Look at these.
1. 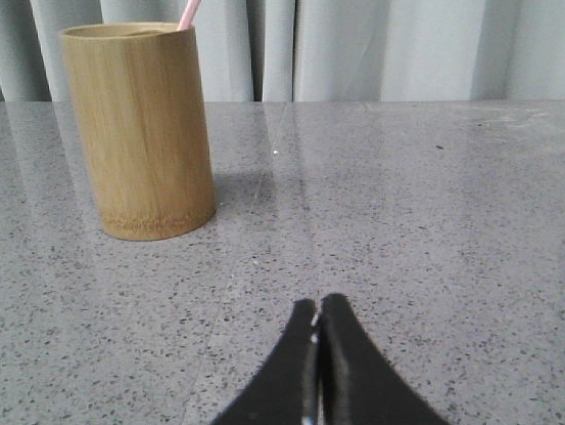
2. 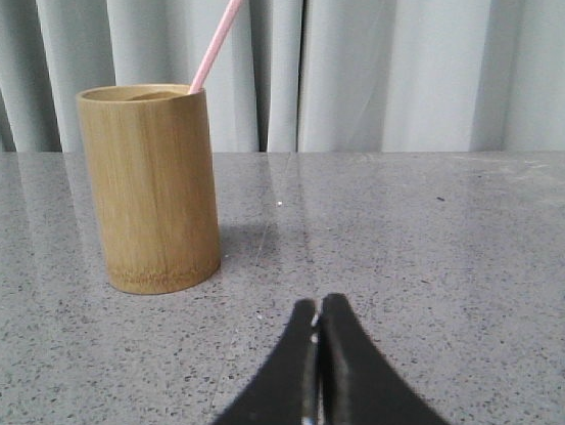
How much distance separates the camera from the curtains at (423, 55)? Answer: 0.671 metres
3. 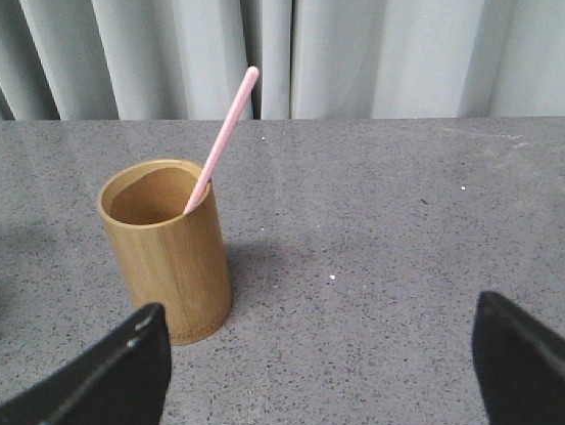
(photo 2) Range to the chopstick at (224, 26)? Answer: 0.327 metres
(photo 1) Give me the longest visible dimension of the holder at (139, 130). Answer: 0.148 metres
